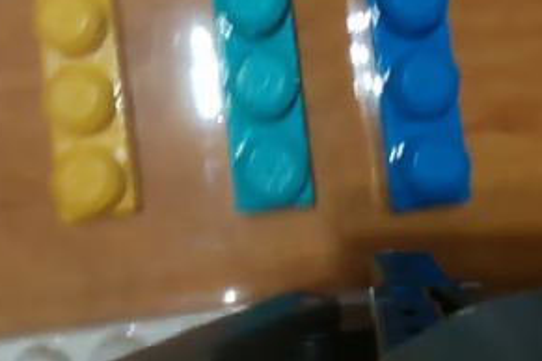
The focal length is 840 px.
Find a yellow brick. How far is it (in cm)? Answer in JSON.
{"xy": [95, 187], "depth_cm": 32.9}
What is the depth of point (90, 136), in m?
0.34
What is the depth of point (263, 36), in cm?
33.1
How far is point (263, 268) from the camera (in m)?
0.36
